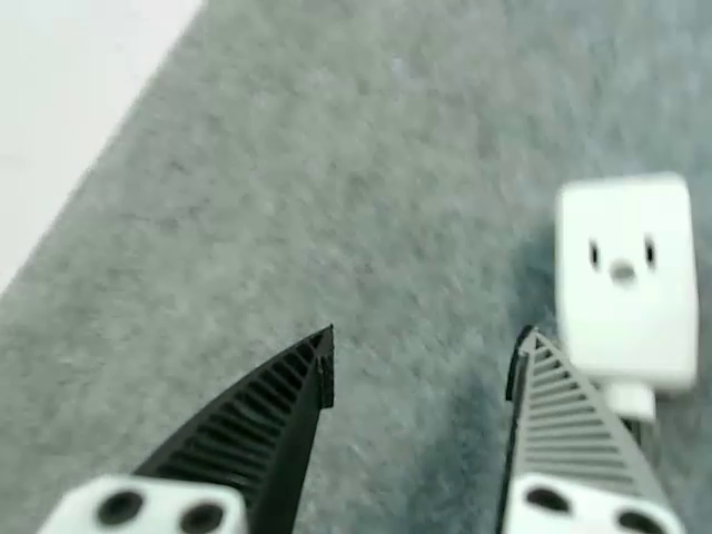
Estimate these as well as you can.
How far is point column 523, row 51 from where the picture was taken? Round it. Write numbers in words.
Eighteen centimetres.
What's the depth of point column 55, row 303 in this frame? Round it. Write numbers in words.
Twenty-four centimetres.
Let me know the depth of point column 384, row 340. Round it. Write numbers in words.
Sixteen centimetres.
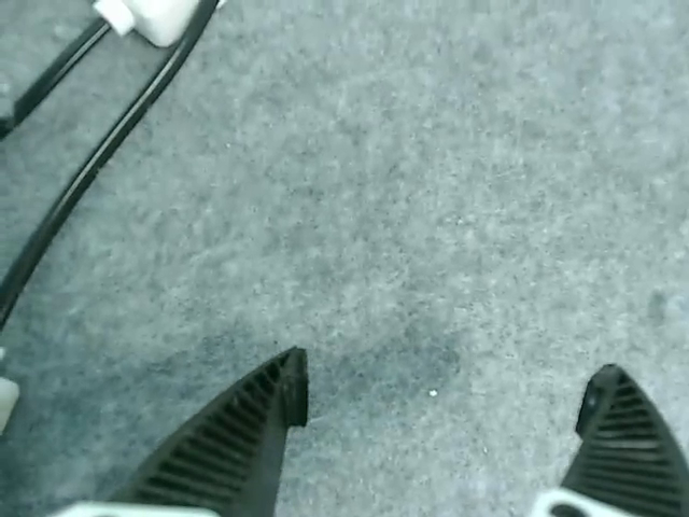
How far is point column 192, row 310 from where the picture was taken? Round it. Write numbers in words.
Fifteen centimetres.
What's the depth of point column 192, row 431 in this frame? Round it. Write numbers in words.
Nine centimetres.
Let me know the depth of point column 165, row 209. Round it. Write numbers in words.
Fifteen centimetres.
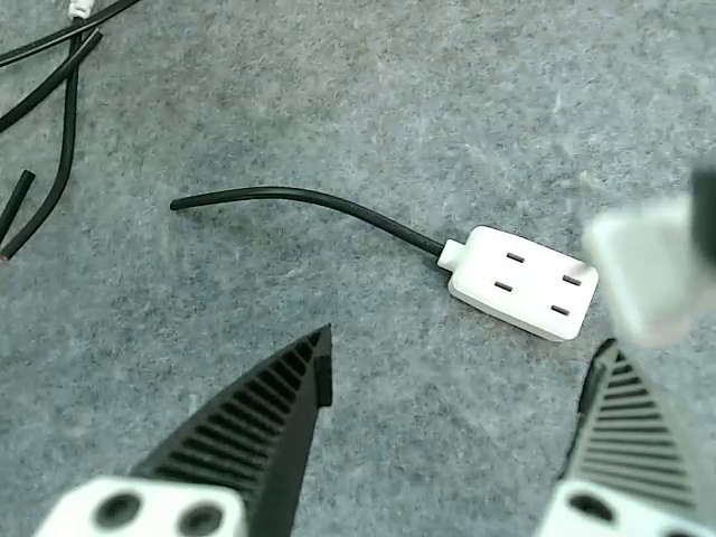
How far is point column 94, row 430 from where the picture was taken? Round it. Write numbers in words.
Twenty-two centimetres.
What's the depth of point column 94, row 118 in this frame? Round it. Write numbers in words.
Twenty-four centimetres.
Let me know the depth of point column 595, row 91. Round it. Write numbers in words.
Twenty-one centimetres.
